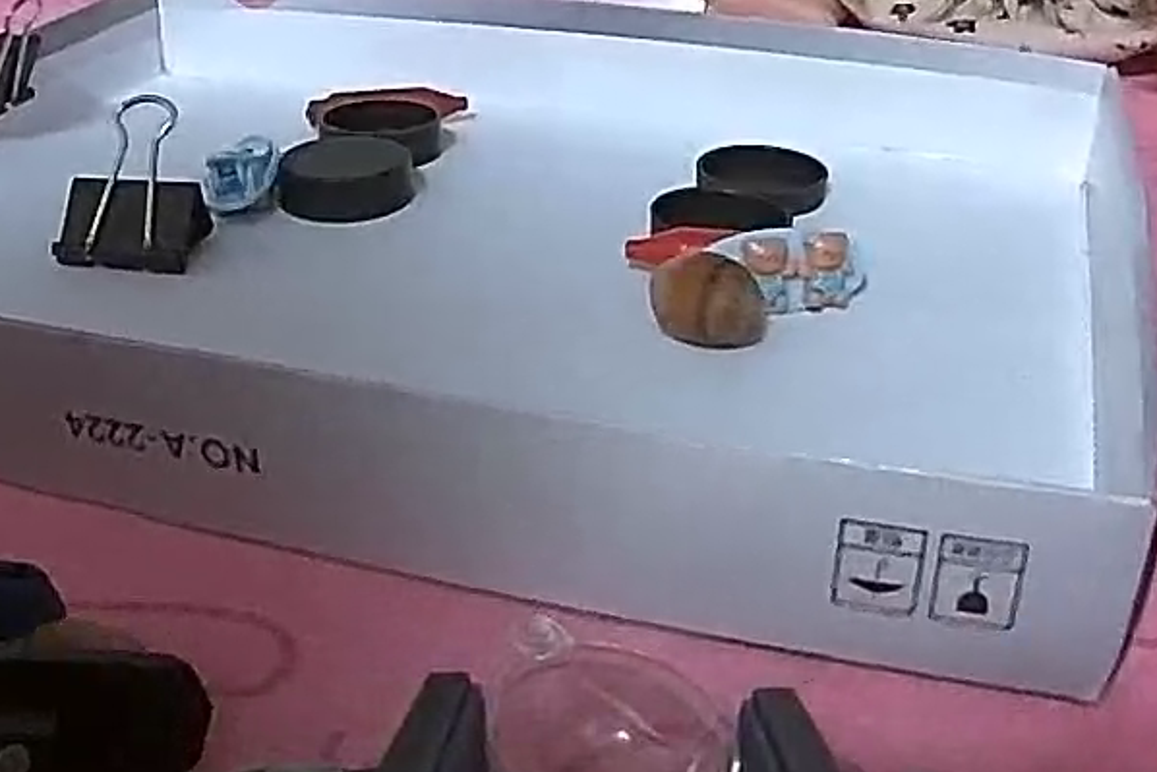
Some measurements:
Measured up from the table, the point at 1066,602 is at 1.9 cm.
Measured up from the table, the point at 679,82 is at 1.6 cm.
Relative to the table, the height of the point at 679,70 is 1.9 cm.
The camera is 13.8 cm above the table.
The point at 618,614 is 0.0 cm above the table.
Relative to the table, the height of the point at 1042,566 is 2.5 cm.
